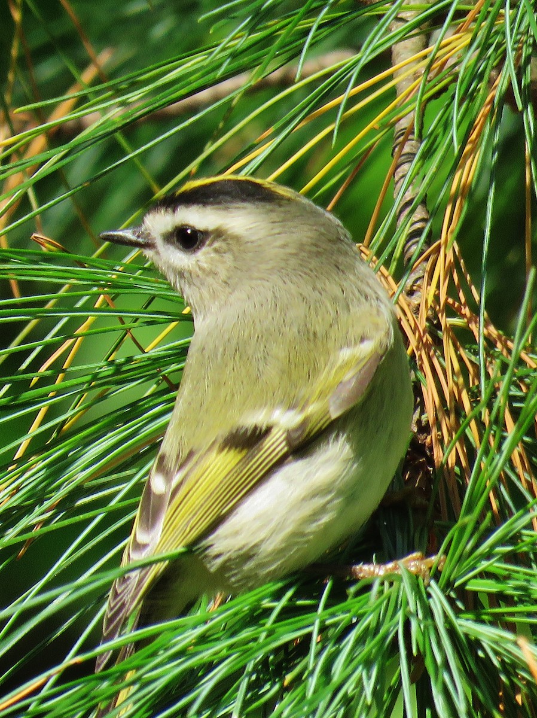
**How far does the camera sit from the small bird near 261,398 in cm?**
16.1 cm.

